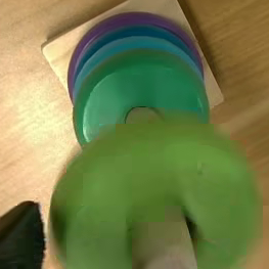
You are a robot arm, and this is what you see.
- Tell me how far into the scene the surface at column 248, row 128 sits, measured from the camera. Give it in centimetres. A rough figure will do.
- 28 centimetres
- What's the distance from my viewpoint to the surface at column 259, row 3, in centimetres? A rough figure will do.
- 25 centimetres
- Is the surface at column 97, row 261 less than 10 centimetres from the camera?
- yes
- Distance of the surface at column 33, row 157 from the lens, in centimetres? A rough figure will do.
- 28 centimetres
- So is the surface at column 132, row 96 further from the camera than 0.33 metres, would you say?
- no
